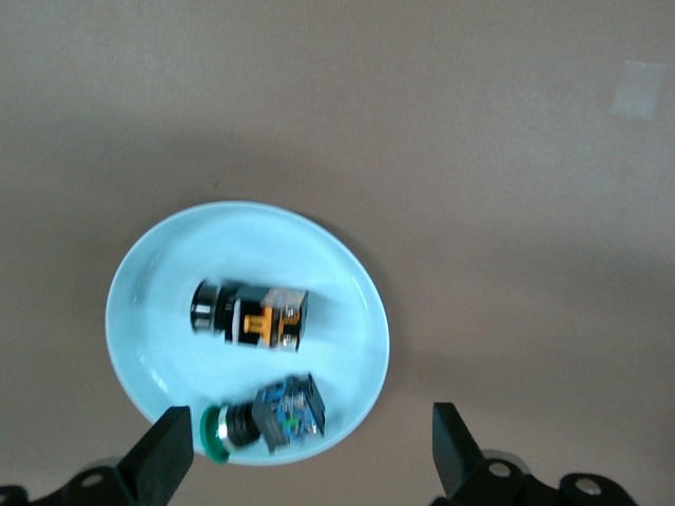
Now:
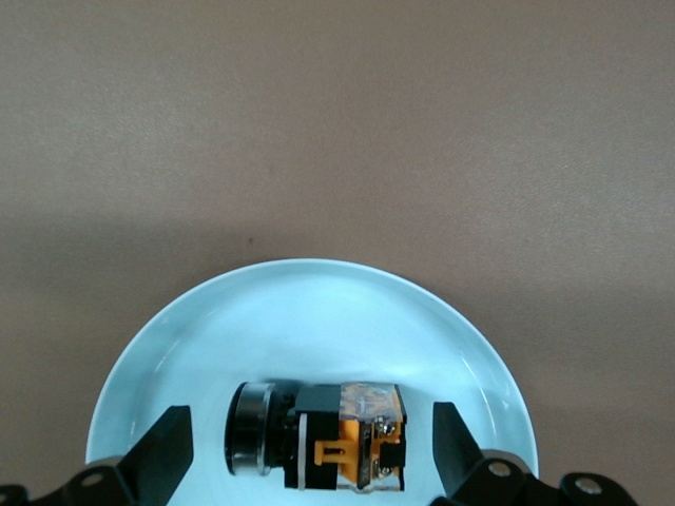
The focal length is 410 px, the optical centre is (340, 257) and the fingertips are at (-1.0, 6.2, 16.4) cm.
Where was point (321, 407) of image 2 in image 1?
[250, 298]
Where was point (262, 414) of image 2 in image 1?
[214, 299]
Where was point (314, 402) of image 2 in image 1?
[248, 295]
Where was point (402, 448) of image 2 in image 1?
[298, 328]
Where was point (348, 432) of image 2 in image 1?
[266, 315]
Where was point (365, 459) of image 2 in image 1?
[275, 331]
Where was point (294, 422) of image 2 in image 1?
[232, 304]
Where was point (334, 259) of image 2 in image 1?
[274, 204]
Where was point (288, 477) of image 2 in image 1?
[227, 335]
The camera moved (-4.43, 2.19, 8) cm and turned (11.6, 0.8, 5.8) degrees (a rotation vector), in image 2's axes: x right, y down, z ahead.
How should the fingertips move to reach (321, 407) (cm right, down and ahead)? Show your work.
In image 1: (250, 298)
Lens distortion: small
Corrected for the turn = (250, 298) rotated by (-11.6, -0.8, -5.8) degrees = (249, 395)
Disparity in x = 249 − 321 = -72 px
Pixels from centre = 249 − 340 = -91 px
Depth = (focal length × move right − pixels from centre × move ahead) / disparity = (410 × (-4.43) − (-91) × 8) / (-72) = (-1816.3 − (-728)) / (-72) = -1088.3 / (-72) = 15.1 cm
Right of the camera = (x − centre x) × depth / focal length = (321 − 340) × 15.1 / 410 = -0.7 cm
Down from the camera = (y − centre y) × depth / focal length = (407 − 257) × 15.1 / 410 = 5.5 cm
Offset = (right, down, depth) − fingertips = (-0.7, 5.5, 15.1) − (-1.0, 6.2, 16.4) = (0.3, -0.7, -1.3) cm
Between the fingers? yes
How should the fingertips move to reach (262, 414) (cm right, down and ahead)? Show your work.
In image 1: (214, 299)
Lens distortion: small
Corrected for the turn = (214, 299) rotated by (-11.6, -0.8, -5.8) degrees = (211, 400)
Disparity in x = 211 − 262 = -51 px
Pixels from centre = 211 − 340 = -129 px
Depth = (focal length × move right − pixels from centre × move ahead) / disparity = (410 × (-4.43) − (-129) × 8) / (-51) = (-1816.3 − (-1032)) / (-51) = -784.3 / (-51) = 15.4 cm
Right of the camera = (x − centre x) × depth / focal length = (262 − 340) × 15.4 / 410 = -2.9 cm
Down from the camera = (y − centre y) × depth / focal length = (414 − 257) × 15.4 / 410 = 5.9 cm
Offset = (right, down, depth) − fingertips = (-2.9, 5.9, 15.4) − (-1.0, 6.2, 16.4) = (-1.9, -0.3, -1.0) cm
Between the fingers? yes
